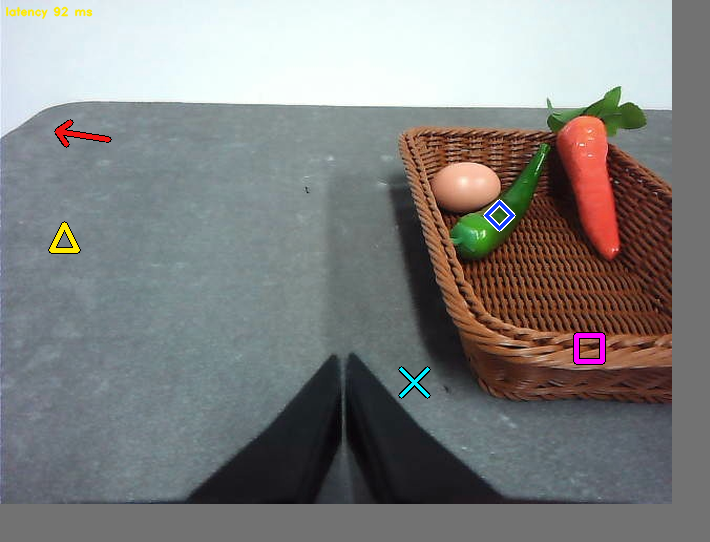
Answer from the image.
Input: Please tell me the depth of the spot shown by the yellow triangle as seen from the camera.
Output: Along the camera's viewing axis, the spot shown by the yellow triangle is 397 millimetres out.
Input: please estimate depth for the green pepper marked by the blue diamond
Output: Along the camera's viewing axis, the green pepper marked by the blue diamond is 366 millimetres out.
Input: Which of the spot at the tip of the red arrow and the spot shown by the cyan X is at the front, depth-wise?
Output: Between the spot at the tip of the red arrow and the spot shown by the cyan X, the one more in the foreground is the spot shown by the cyan X.
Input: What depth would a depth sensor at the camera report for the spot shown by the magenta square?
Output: Looking through the camera, the spot shown by the magenta square is about 214 millimetres away.
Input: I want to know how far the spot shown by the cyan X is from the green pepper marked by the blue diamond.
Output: A straight line from the spot shown by the cyan X to the green pepper marked by the blue diamond would be 156 millimetres long.
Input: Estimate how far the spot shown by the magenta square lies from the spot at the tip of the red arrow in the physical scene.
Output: The direct distance between the spot at the tip of the red arrow and the spot shown by the magenta square works out to 638 millimetres.
